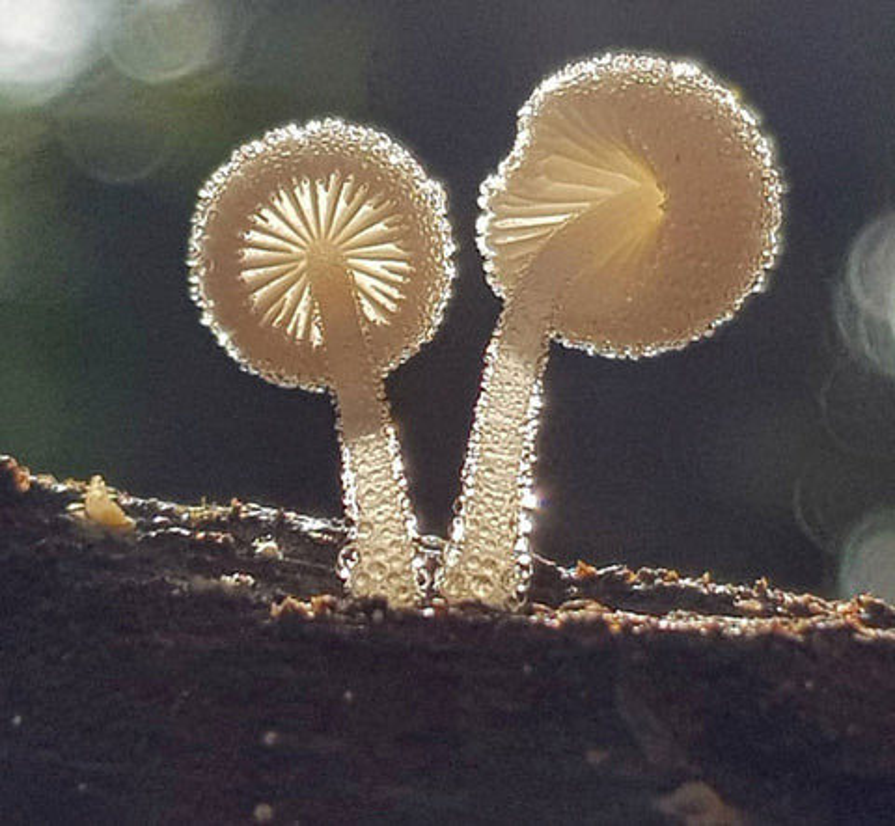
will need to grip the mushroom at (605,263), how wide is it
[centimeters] Close to 0.6 cm.
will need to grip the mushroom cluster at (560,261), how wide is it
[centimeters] Close to 1.3 cm.
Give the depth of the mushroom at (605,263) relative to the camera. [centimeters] Depth: 5.1 cm.
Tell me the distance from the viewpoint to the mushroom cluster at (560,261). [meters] Estimated at 0.050 m.
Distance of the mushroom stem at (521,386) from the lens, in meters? 0.049 m, roughly.
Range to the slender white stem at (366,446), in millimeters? Estimated at 49 mm.
